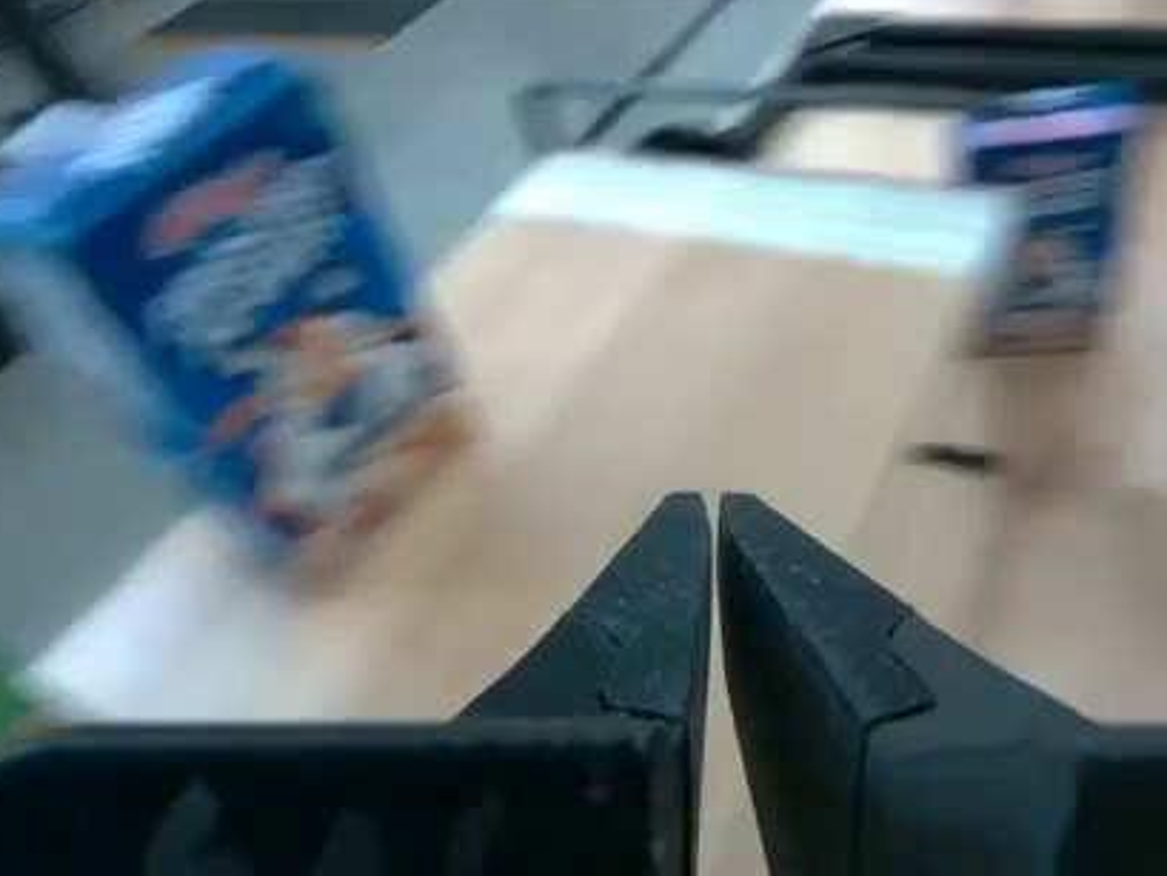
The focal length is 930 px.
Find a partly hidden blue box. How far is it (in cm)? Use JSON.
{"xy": [178, 246], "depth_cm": 19.2}
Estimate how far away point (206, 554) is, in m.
0.269
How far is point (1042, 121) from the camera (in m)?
0.385
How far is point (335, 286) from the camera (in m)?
0.229
